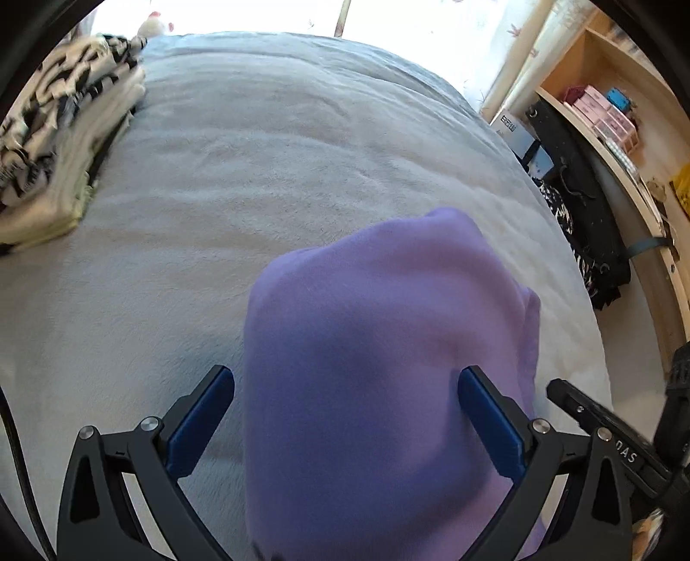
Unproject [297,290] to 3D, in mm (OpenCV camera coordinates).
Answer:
(-20, -1, 114)

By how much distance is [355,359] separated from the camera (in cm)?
10.0

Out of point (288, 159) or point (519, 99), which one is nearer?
point (288, 159)

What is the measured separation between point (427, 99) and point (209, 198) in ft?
1.90

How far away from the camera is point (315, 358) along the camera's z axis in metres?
0.10

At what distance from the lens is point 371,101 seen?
0.39 m

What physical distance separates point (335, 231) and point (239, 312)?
11.6 centimetres

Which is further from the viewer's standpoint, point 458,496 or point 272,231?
point 272,231

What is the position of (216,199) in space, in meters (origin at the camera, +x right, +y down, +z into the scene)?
(-0.119, -0.088, 0.218)

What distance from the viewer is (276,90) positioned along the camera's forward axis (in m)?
0.32

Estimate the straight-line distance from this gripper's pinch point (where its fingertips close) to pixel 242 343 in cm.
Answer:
8.6

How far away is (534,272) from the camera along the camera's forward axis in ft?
1.13

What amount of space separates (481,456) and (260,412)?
10.2 cm

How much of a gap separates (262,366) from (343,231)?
0.17 meters

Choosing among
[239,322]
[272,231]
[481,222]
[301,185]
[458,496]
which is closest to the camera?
[458,496]

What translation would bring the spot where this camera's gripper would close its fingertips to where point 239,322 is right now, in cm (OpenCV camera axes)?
(-7.6, -1.4, 5.3)

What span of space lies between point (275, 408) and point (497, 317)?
0.415 ft

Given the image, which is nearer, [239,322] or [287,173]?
[239,322]

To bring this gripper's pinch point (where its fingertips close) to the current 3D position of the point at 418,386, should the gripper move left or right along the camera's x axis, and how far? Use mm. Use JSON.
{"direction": "right", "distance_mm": 31}

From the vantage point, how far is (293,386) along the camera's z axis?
100 mm

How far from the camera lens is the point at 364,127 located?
13.61 inches

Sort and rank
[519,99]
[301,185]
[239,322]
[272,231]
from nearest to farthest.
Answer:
[239,322] < [272,231] < [301,185] < [519,99]

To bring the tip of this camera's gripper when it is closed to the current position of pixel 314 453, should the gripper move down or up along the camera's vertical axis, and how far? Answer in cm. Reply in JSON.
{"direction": "down", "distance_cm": 2.9}

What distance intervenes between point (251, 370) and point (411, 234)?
0.325ft

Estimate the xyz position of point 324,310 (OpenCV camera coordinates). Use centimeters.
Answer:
(-0.8, 0.7, 10.7)

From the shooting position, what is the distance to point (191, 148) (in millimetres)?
233

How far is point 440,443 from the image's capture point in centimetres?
9.4
